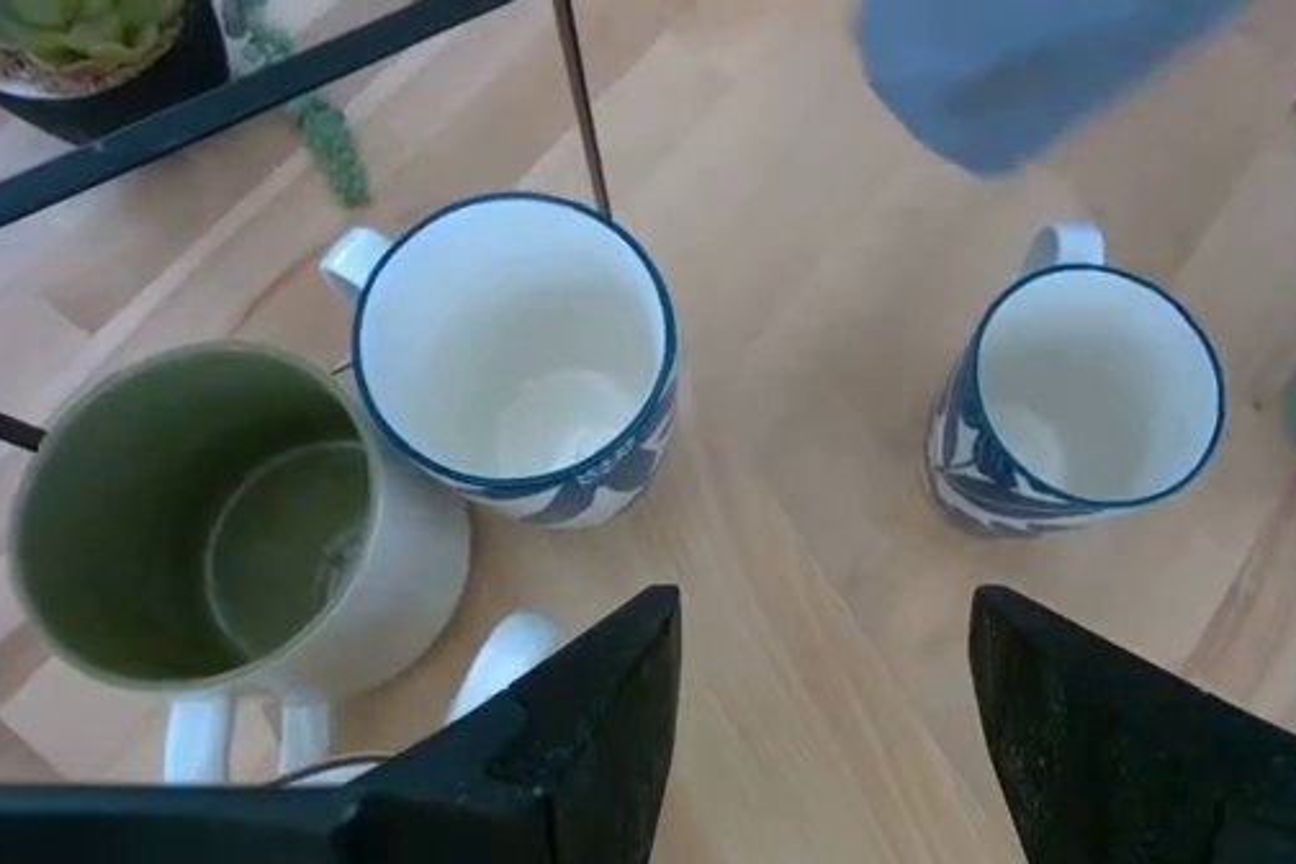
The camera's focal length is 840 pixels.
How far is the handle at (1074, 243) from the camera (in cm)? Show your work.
Real size ≈ 3.0 cm
Edges: (1026, 252), (1104, 239)
Apparent size = √((1104 − 1026)² + (252 − 239)²) = 79 px
Depth = focal length × real size / apparent size = 840 × 3.0 / 79 = 31.9 cm
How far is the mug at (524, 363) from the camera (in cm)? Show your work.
Real size ≈ 8.5 cm
Edges: (367, 404), (671, 326)
Apparent size = √((671 − 367)² + (404 − 326)²) = 314 px
Depth = focal length × real size / apparent size = 840 × 8.5 / 314 = 22.7 cm
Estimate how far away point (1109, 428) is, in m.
0.321
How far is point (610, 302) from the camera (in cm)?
26.8
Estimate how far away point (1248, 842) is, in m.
0.055
